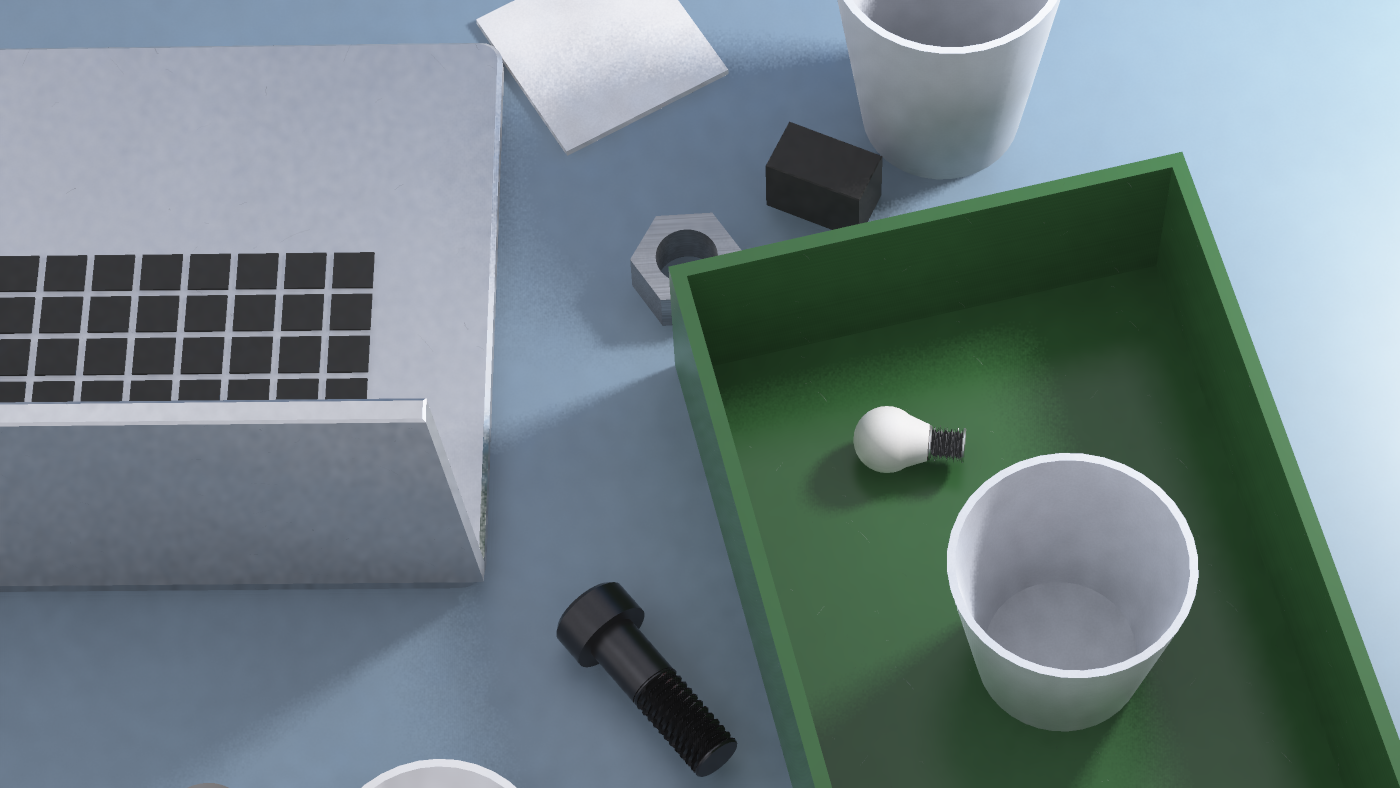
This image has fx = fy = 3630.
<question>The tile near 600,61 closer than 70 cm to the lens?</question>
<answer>no</answer>
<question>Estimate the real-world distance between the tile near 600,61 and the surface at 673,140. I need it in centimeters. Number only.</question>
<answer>5</answer>
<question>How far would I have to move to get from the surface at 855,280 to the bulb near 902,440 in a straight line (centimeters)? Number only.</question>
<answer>6</answer>
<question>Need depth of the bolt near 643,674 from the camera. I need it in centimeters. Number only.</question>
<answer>133</answer>
